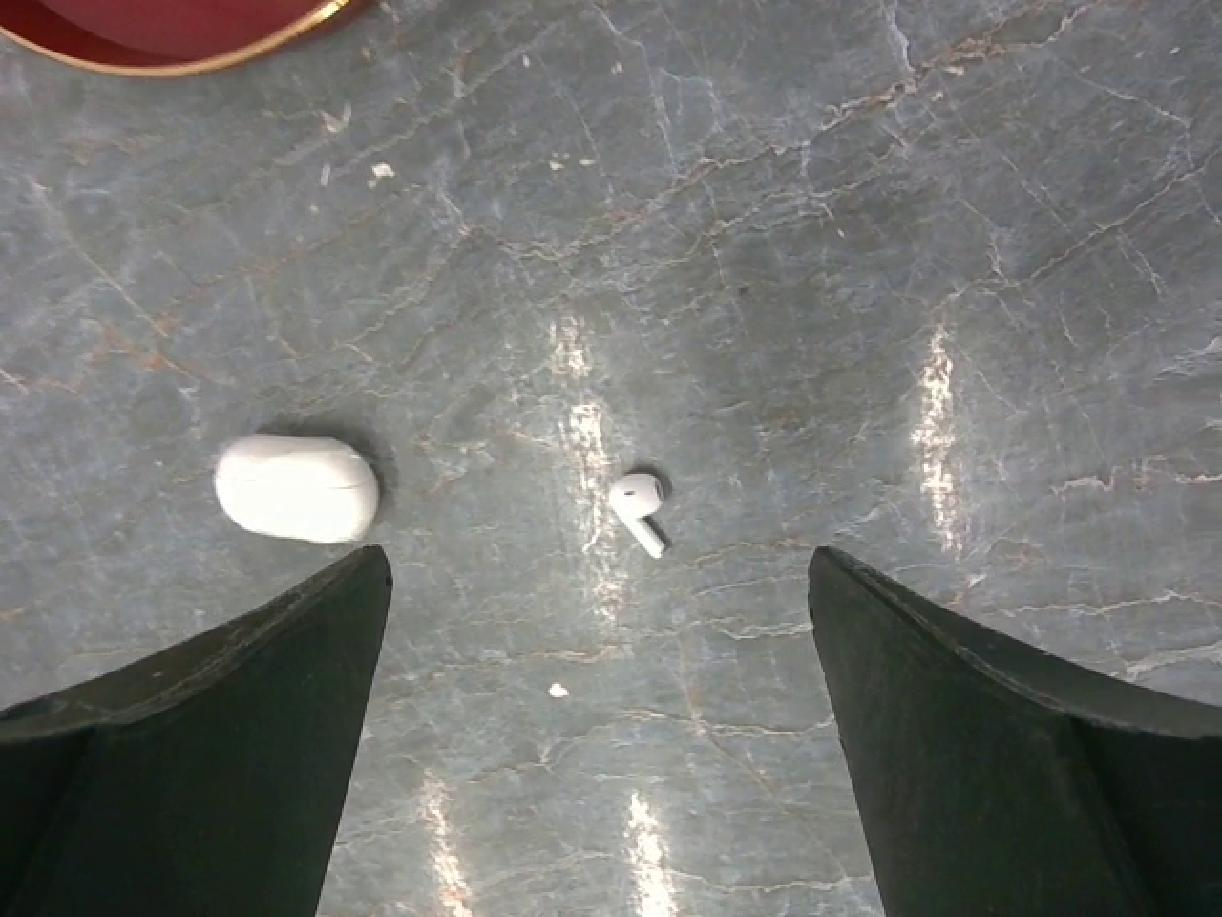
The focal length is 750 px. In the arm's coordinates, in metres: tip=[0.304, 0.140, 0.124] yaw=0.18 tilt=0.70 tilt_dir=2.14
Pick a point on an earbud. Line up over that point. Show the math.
Earbud: at (638, 491)
Where the gripper would land: (699, 449)
Offset right in the picture ≈ -0.018 m
Offset up in the picture ≈ -0.014 m
Picture right, in the arm's axes = (cos(yaw), sin(yaw)) = (cos(0.18), sin(0.18)) = (0.984, 0.179)
Picture up, in the arm's axes = (-sin(yaw), cos(yaw)) = (-0.179, 0.984)
Move = offset right · picture right + offset up · picture up = -0.018 · (0.984, 0.179) + (-0.014) · (-0.179, 0.984) = (-0.015, -0.017) m
New position = tip + move = (0.304, 0.140) + (-0.015, -0.017) = (0.289, 0.123) m
Length of the move = √((-0.015)² + (-0.017)²) = 0.023 m
Lined up before the move (within 0.02 m)? 0.023 ≥ 0.02, so no
